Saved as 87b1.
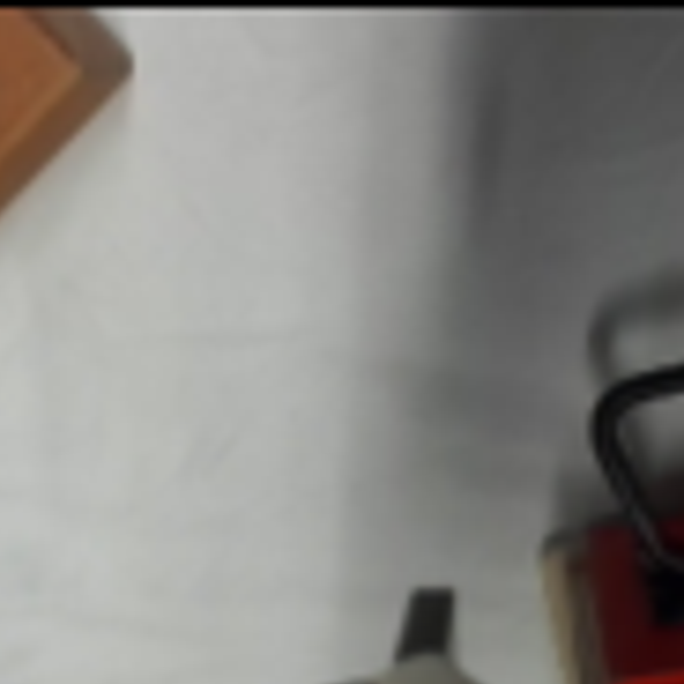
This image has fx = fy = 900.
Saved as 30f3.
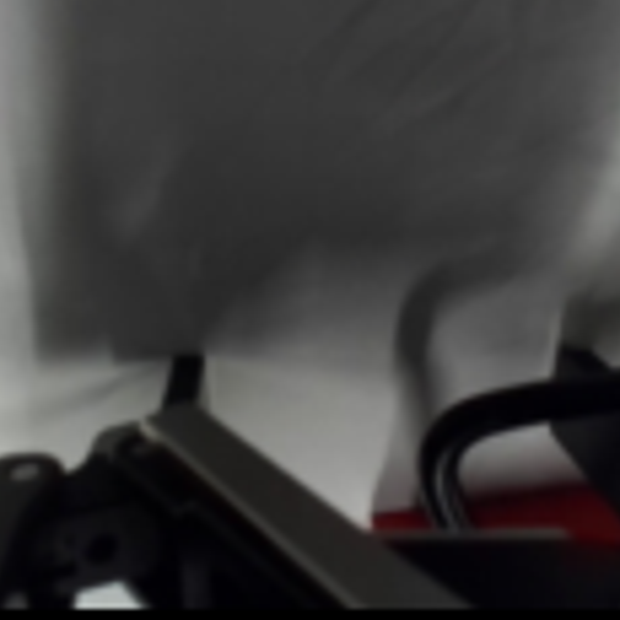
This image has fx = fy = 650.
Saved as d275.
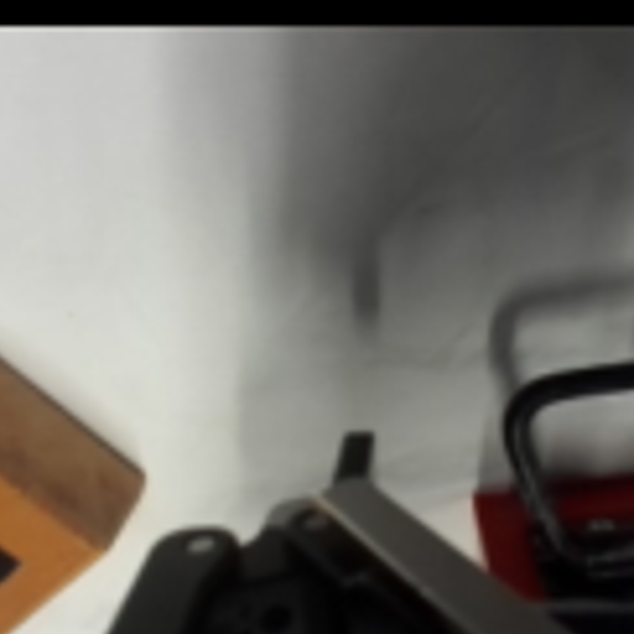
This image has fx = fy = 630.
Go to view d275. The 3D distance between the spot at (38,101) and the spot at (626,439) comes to 0.21 m.
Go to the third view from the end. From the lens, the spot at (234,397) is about 0.32 m away.
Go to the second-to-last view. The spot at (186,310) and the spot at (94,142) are 0.04 m apart.
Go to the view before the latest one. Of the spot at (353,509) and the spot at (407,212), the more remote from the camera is the spot at (353,509).
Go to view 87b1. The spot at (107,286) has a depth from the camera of 0.31 m.
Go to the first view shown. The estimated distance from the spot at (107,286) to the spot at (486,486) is 0.14 m.
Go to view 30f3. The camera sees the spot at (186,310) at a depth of 0.14 m.
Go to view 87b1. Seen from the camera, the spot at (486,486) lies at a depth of 0.31 m.
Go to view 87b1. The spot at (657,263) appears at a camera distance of 0.28 m.
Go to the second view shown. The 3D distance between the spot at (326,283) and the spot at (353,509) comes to 0.08 m.
